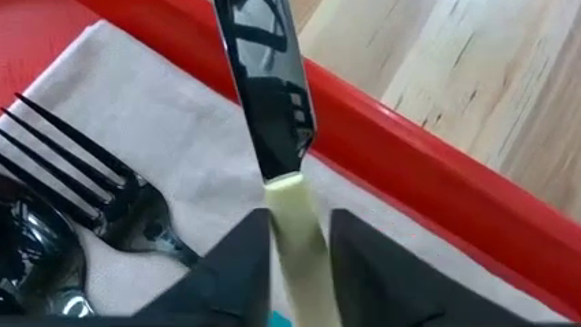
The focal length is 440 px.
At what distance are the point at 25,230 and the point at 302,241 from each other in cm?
9.2

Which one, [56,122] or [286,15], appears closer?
[286,15]

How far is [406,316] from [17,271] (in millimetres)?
123

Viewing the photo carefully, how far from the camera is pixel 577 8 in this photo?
0.211m

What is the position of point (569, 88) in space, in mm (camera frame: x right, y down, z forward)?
(123, -33, 201)

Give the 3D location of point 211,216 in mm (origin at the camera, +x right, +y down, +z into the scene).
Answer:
(-29, 19, 158)

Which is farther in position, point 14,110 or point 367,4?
point 367,4

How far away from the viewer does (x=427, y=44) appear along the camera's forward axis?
19.7 cm

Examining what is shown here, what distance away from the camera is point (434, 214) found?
0.171 metres

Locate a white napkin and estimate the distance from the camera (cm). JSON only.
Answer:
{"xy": [167, 138], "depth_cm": 16.2}

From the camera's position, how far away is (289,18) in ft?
0.315

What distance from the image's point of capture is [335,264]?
101mm

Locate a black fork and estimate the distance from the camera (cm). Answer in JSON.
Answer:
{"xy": [129, 210], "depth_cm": 15.5}

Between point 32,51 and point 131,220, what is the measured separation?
0.266 ft

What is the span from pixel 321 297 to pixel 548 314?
0.340 ft

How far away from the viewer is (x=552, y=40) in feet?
0.675

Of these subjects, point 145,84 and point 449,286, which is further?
point 145,84

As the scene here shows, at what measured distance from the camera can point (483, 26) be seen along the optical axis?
0.666 feet

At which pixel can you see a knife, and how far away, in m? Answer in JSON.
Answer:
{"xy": [260, 56], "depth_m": 0.096}

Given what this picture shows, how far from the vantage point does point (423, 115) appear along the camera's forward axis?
0.189 meters
